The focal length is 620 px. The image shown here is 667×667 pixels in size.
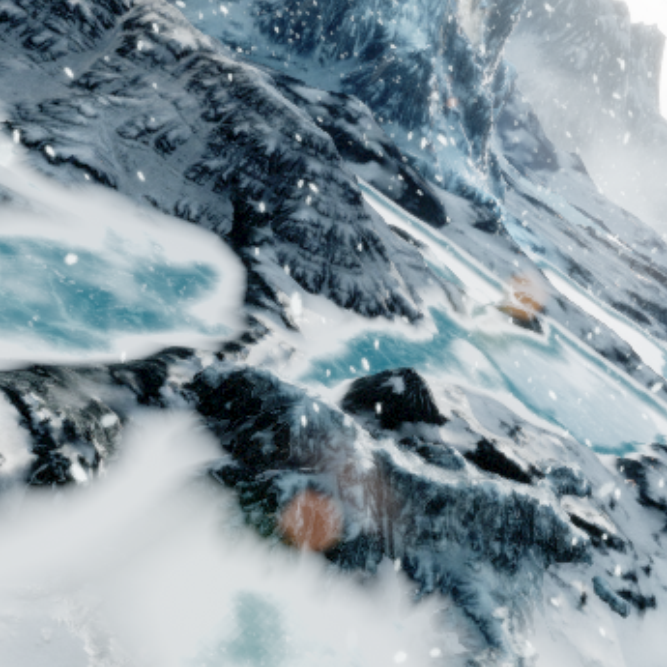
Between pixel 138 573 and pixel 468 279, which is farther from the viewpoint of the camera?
pixel 468 279

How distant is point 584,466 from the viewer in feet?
26.3

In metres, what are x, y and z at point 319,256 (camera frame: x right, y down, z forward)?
(-0.11, -1.01, 8.71)

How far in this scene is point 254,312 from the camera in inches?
277

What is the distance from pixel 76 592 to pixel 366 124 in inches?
612

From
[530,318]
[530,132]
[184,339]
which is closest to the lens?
[184,339]

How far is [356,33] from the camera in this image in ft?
71.6

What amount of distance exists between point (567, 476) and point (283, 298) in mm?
4005

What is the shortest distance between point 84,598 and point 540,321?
1217 cm

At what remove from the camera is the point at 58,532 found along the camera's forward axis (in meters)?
3.95

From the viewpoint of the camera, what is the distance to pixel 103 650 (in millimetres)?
3300

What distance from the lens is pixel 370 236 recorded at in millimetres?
9861

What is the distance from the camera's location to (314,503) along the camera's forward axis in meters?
4.62

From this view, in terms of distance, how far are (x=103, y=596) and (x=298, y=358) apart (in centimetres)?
354

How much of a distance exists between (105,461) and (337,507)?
1616mm

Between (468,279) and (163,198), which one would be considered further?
(468,279)

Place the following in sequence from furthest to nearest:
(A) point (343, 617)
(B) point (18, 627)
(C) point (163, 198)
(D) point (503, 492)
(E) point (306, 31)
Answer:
(E) point (306, 31) → (C) point (163, 198) → (D) point (503, 492) → (A) point (343, 617) → (B) point (18, 627)

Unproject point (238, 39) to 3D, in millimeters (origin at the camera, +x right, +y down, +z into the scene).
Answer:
(-2636, -8773, 20474)

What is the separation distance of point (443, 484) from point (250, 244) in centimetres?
437

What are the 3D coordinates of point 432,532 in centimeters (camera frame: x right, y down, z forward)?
(84, 168, 499)

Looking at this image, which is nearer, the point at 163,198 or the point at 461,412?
the point at 461,412

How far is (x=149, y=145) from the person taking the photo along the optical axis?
342 inches

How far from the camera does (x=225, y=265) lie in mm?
7931
